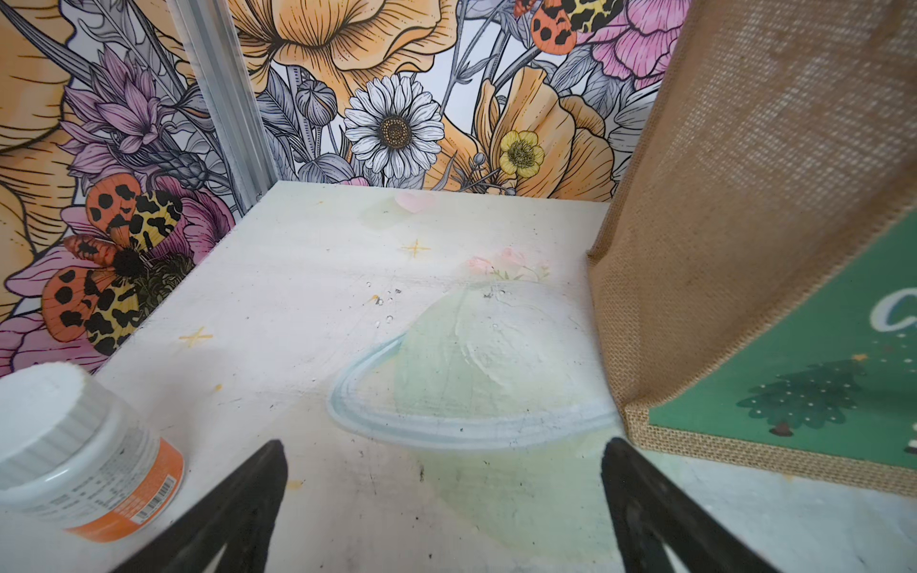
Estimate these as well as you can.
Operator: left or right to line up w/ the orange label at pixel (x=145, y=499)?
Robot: left
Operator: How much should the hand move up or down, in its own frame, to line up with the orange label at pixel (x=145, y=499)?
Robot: down 6.6 cm
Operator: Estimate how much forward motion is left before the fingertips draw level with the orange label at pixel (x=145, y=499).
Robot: 2.8 cm
